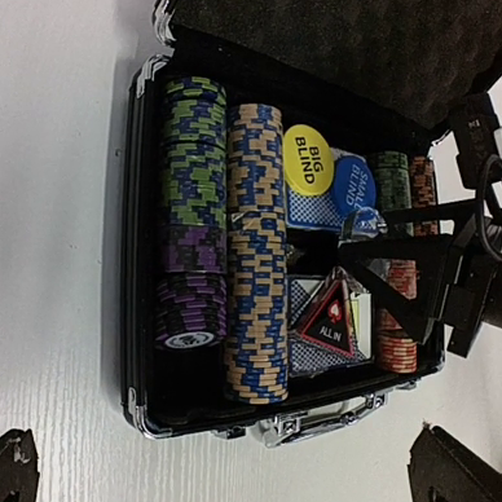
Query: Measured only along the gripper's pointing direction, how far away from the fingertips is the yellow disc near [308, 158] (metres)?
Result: 0.226 metres
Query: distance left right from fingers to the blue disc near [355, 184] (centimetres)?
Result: right: 9.5 centimetres
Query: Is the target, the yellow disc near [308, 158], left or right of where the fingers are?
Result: right
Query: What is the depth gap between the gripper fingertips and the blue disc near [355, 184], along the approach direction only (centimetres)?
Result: 23.9 centimetres
